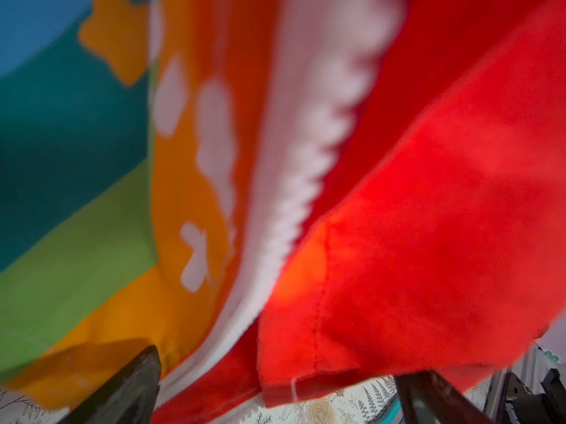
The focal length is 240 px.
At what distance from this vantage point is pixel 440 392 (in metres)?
0.067

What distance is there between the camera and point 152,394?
83mm

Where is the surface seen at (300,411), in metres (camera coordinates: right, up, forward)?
(0.023, -0.241, 0.299)

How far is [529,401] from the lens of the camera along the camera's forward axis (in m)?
0.423

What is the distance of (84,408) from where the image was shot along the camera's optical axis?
61 millimetres

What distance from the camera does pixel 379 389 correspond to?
1.172 ft

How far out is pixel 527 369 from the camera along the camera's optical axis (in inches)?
20.63

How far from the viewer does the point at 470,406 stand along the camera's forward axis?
6.2cm

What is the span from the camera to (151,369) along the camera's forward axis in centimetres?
8.2

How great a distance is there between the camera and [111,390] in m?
0.067
